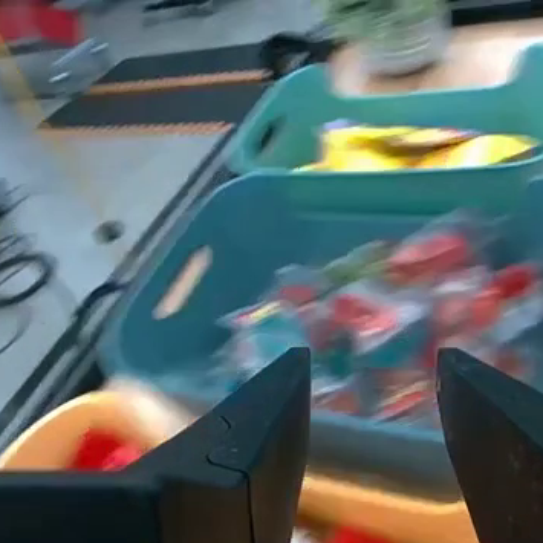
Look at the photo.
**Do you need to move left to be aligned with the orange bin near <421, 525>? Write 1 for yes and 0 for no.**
0

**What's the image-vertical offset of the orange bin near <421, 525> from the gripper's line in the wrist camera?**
To line the gripper up with the orange bin near <421, 525> in its own frame, it must move 3.4 inches down.

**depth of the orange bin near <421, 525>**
The orange bin near <421, 525> has a depth from the camera of 6.9 inches.

